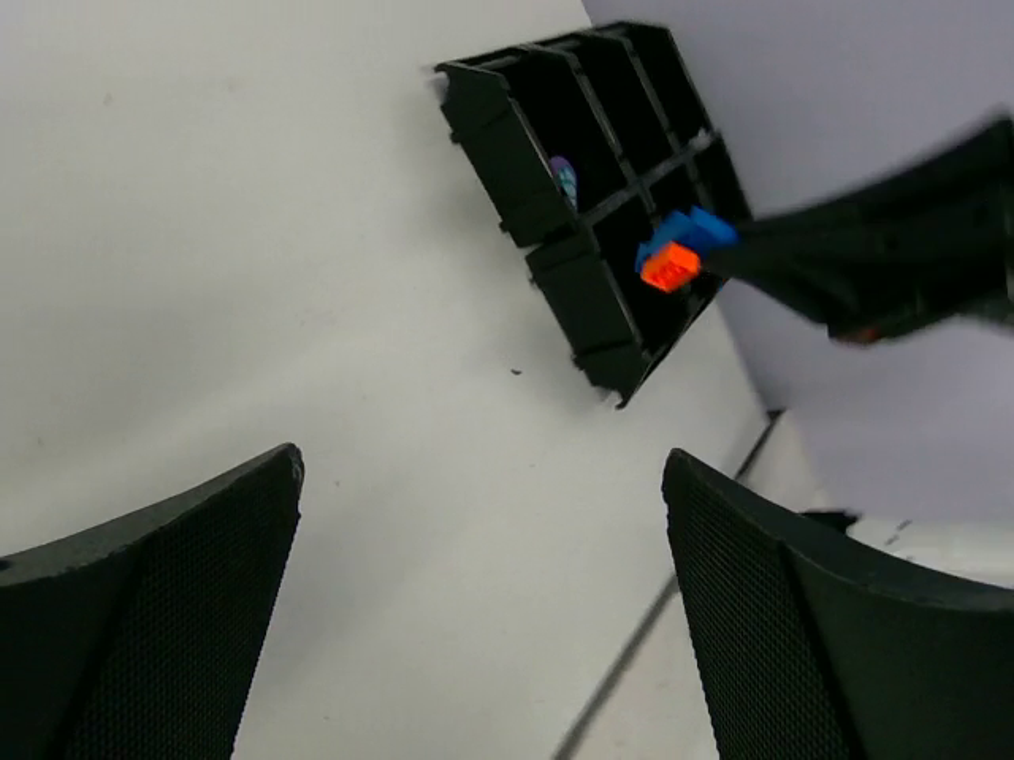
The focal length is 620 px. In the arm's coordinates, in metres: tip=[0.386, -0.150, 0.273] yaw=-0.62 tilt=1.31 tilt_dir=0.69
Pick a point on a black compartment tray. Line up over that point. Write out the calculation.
Black compartment tray: at (507, 159)
Where the gripper would land: (153, 524)
Gap right in the picture ≈ 0.211 m
Gap up in the picture ≈ 0.324 m
Picture right, in the arm's axes = (cos(yaw), sin(yaw)) = (cos(-0.62), sin(-0.62)) = (0.814, -0.581)
Picture up, in the arm's axes = (-sin(yaw), cos(yaw)) = (0.581, 0.814)
Move = gap right · picture right + gap up · picture up = 0.211 · (0.814, -0.581) + 0.324 · (0.581, 0.814) = (0.360, 0.141) m
Goal = tip + move = (0.386, -0.150) + (0.360, 0.141) = (0.746, -0.009) m
Length of the move = √(0.360² + 0.141²) = 0.387 m
Lined up before the move (within 0.02 m)? 0.387 ≥ 0.02, so no
